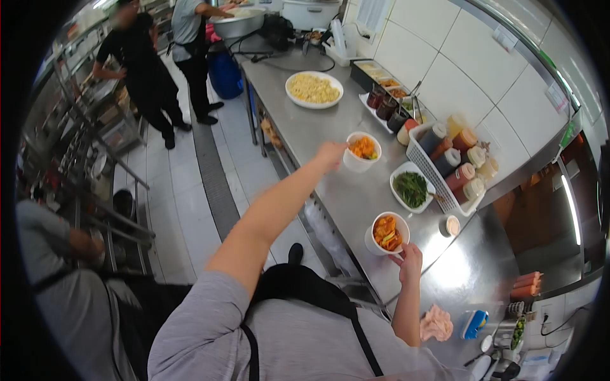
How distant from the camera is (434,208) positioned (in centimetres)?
59.6

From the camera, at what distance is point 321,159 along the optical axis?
1.348 ft

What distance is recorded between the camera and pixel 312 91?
0.681 metres

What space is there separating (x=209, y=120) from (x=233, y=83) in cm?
45.4

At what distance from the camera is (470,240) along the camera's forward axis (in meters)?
0.551

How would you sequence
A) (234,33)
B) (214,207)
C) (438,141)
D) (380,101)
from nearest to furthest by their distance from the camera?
(438,141) → (380,101) → (234,33) → (214,207)

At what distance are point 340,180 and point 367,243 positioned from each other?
0.688 ft

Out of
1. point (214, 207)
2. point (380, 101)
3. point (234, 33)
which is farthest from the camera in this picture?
point (214, 207)

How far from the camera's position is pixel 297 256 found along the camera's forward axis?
1.238 metres

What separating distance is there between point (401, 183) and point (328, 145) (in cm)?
28.5

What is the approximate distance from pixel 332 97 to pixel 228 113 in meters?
1.575

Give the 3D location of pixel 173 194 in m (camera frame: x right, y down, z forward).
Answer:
(-1.194, 0.051, 1.334)

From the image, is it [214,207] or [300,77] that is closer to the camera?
[300,77]

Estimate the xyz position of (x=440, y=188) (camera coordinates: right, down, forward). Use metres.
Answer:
(0.417, 0.001, 0.554)

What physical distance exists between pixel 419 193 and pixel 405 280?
0.296m

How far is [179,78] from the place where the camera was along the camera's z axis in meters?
1.165

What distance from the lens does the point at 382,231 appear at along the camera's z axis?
463 millimetres

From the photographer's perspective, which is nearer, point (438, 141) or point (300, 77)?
point (438, 141)

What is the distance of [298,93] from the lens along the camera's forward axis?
0.689 m

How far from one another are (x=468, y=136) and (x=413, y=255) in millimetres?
449

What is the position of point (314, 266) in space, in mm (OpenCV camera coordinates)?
(0, 545, 1298)

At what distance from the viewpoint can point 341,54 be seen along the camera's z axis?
820 mm
